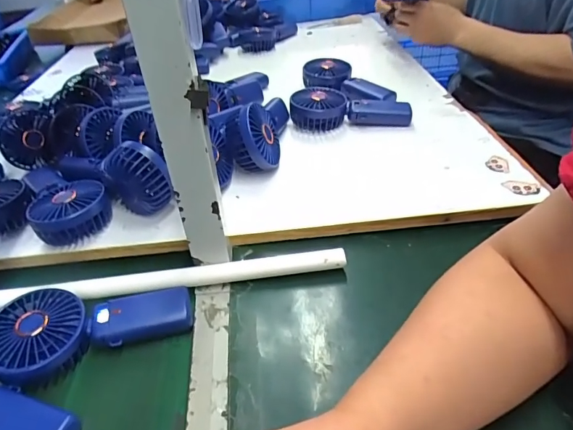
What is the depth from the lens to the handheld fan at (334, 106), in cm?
66.8
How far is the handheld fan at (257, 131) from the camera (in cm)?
59.8
